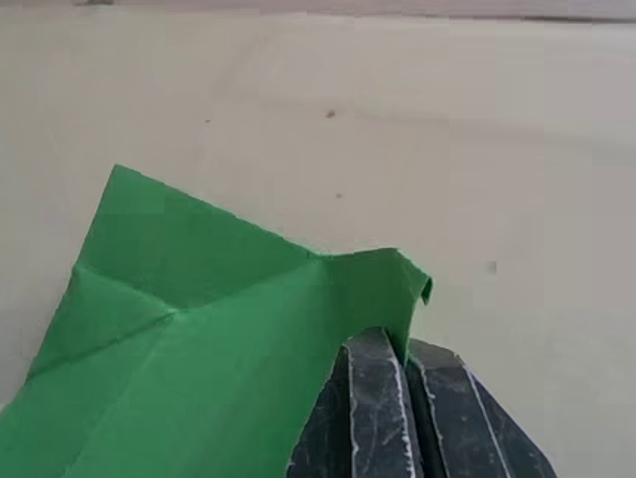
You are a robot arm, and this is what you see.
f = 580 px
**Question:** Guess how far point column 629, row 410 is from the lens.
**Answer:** The camera is separated from point column 629, row 410 by 10.1 centimetres.

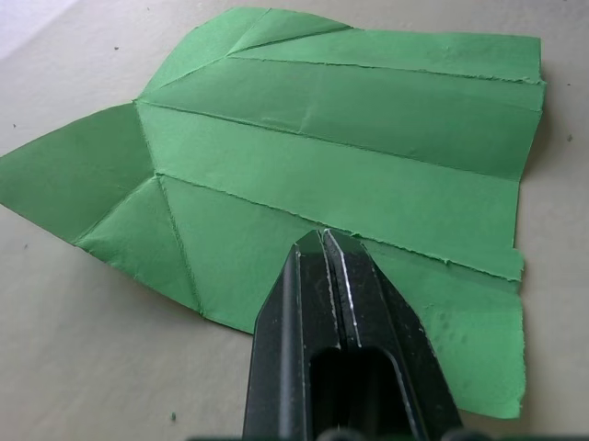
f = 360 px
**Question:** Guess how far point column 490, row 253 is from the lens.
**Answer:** The camera is separated from point column 490, row 253 by 9.6 centimetres.

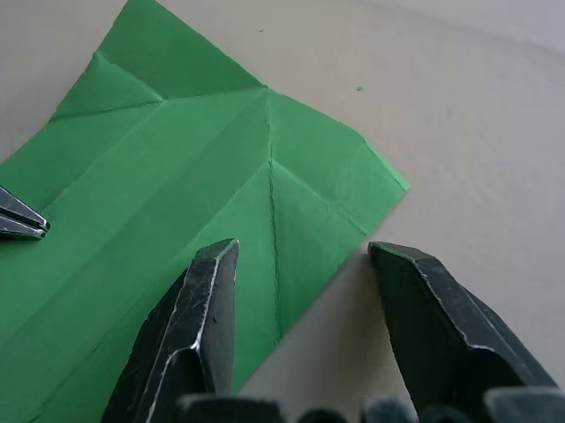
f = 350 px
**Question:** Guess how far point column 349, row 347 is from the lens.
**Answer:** The camera is separated from point column 349, row 347 by 10.0 centimetres.

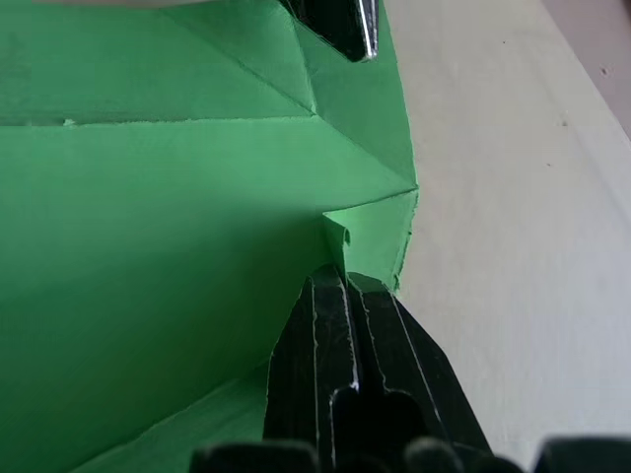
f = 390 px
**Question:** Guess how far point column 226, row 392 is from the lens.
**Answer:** The camera is separated from point column 226, row 392 by 8.4 centimetres.

